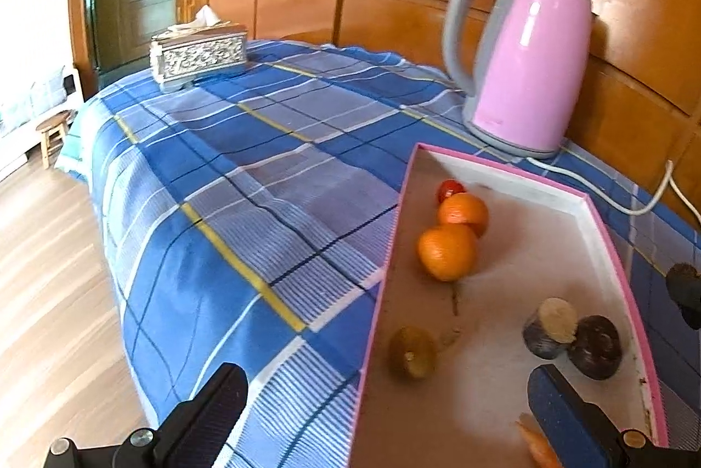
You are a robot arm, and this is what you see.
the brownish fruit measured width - 2.5 cm
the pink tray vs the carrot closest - the carrot
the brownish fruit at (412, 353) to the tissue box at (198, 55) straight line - 57.7 cm
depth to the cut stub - 18.7 cm
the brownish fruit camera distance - 16.6 cm
